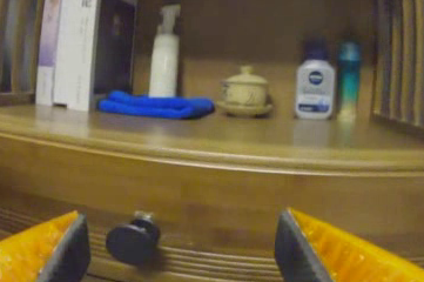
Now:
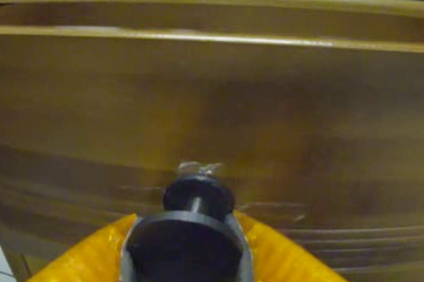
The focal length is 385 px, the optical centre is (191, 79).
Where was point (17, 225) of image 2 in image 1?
out of view
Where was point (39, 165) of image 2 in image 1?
out of view
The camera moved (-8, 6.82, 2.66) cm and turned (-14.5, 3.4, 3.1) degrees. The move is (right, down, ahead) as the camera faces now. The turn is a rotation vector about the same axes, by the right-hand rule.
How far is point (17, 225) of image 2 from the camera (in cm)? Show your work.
Same point in image 1: out of view, so can't triangulate
Depth ≈ 17.1 cm
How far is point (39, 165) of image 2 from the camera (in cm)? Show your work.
Same point in image 1: out of view, so can't triangulate
Depth ≈ 15.6 cm
